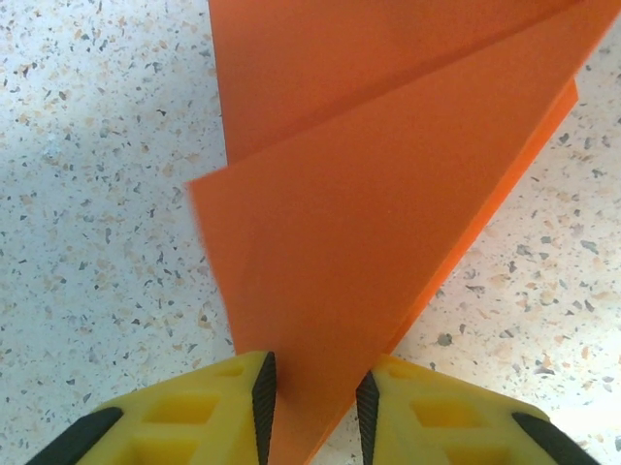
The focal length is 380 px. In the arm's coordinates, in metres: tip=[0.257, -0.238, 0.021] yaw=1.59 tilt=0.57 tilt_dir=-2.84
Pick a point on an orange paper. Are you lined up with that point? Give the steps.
Orange paper: pixel (384, 160)
Spot straight below the gripper: (321, 360)
Gap right in the picture: about 0.017 m
Gap up in the picture: about 0.054 m
Picture right, in the arm's axes = (cos(yaw), sin(yaw)) = (cos(1.59), sin(1.59)) = (-0.019, 1.000)
Picture up, in the arm's axes = (-sin(yaw), cos(yaw)) = (-1.000, -0.019)
Move = gap right * picture right + gap up * picture up = 0.017 * (-0.019, 1.000) + 0.054 * (-1.000, -0.019) = (-0.054, 0.016) m
Target = tip + move = (0.257, -0.238) + (-0.054, 0.016) = (0.203, -0.222) m
Distance to move = sqrt((-0.054)^2 + 0.016^2) = 0.056 m
Lined up (within 0.02 m)? 0.056 >= 0.02, so no
